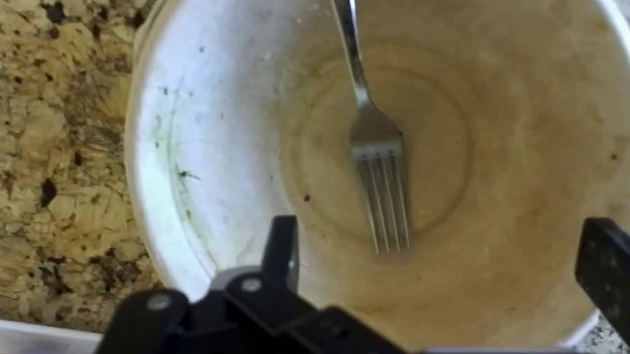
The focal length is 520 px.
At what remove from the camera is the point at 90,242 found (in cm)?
32.2

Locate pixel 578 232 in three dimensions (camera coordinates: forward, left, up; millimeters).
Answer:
(204, -107, -23)

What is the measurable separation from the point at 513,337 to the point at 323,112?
137 millimetres

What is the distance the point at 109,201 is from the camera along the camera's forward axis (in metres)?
0.314

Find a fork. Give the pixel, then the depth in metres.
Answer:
(376,133), 0.242 metres

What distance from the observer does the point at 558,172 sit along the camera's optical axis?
0.220 metres

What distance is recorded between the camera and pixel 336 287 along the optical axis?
26.3 centimetres

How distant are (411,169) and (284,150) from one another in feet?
0.215

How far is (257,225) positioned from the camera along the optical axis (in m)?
0.262

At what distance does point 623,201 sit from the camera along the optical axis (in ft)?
0.616

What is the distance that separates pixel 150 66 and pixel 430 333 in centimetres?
16.8

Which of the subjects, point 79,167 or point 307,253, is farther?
point 79,167

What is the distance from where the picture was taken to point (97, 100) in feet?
0.982

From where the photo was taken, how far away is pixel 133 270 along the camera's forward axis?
0.323 m

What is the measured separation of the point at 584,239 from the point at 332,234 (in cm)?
13.9

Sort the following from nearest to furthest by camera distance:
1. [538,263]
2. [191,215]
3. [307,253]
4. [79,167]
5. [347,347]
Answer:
[347,347], [538,263], [191,215], [307,253], [79,167]

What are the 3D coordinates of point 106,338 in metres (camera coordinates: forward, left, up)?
(0.097, 0.038, -0.030)
